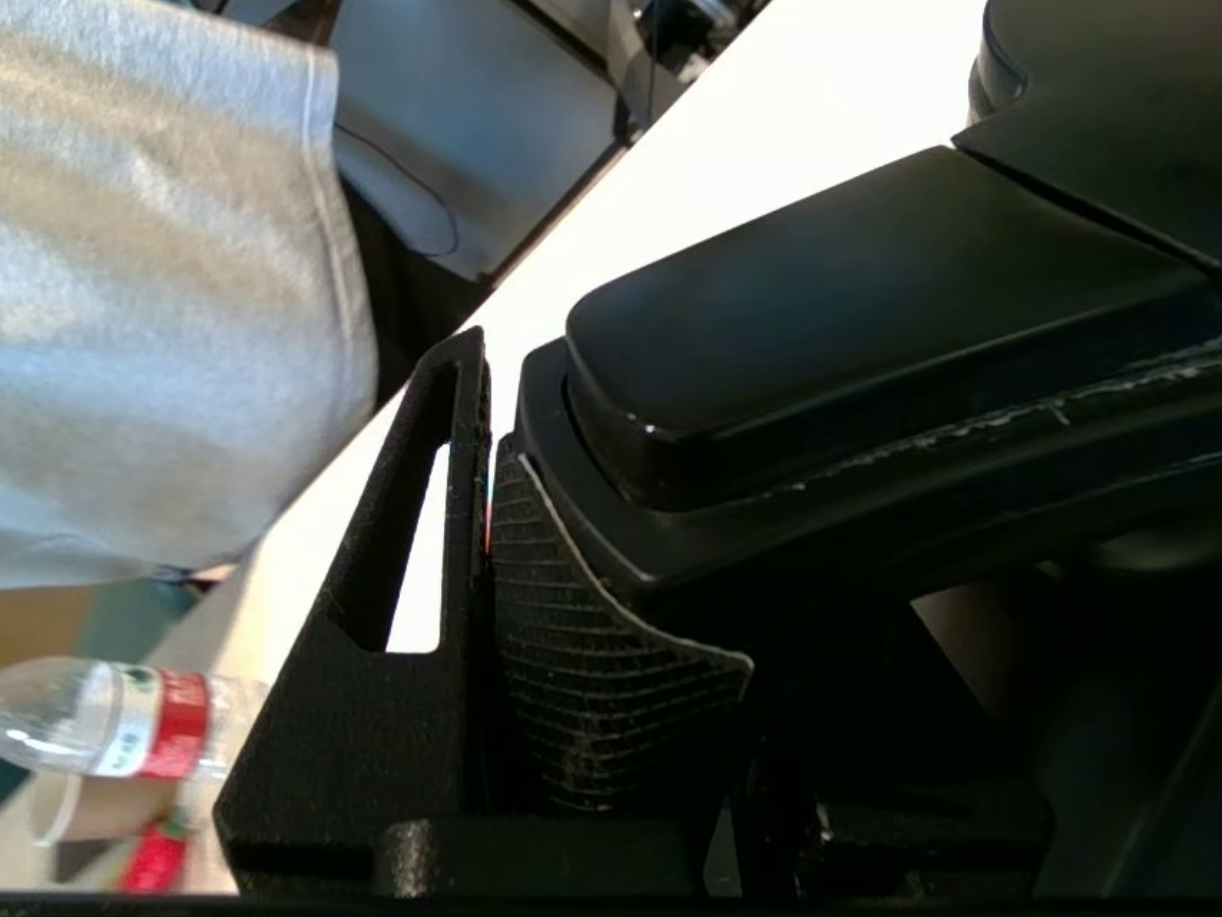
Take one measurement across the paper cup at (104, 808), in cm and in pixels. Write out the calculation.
Physical size ~ 9.4 cm
Endpoints: (29, 808), (168, 808)
Size in the image = 168 - 29 = 139 px
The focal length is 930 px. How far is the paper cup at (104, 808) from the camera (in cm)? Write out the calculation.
Distance from the camera = focal length * physical size / size in the image = 930 * 9.4 / 139 = 62.9 cm
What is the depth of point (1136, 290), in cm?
6.4
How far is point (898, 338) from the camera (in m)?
0.067
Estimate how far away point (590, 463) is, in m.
0.076
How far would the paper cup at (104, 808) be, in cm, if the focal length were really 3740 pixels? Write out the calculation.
Distance from the camera = focal length * physical size / size in the image = 3740 * 9.4 / 139 = 252.9 cm
